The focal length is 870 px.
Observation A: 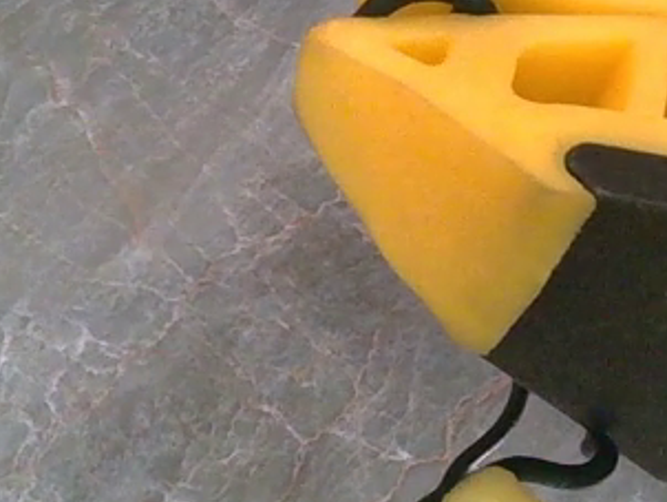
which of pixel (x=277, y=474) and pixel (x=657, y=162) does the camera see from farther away pixel (x=277, y=474)
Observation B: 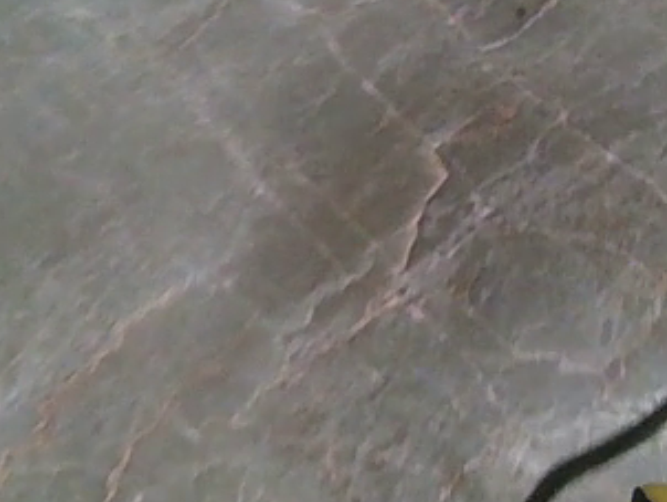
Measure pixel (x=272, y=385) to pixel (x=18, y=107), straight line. roughly 2.2 inches
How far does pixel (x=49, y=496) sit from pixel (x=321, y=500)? roughly 1.8 inches
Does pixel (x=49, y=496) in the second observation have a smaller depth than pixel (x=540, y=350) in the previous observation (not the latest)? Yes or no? no
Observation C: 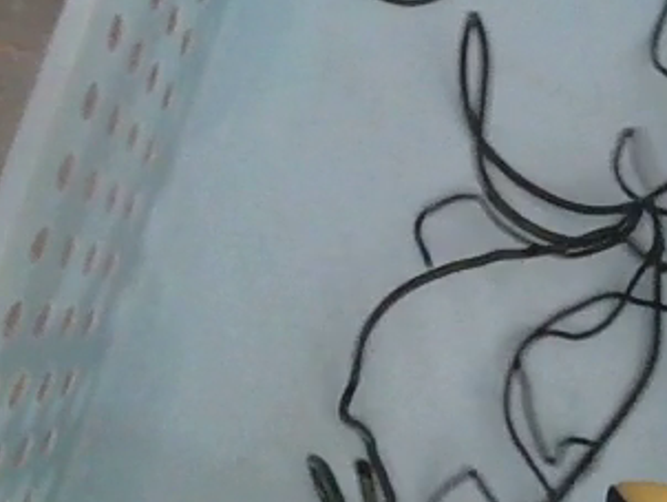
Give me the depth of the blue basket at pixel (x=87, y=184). roughly 7.3 inches
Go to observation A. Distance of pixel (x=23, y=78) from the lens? roughly 7.2 inches
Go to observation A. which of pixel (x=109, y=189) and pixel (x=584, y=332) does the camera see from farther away pixel (x=109, y=189)
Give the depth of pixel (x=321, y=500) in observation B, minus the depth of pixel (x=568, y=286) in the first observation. 2.4 inches
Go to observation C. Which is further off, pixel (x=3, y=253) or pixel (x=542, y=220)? pixel (x=542, y=220)
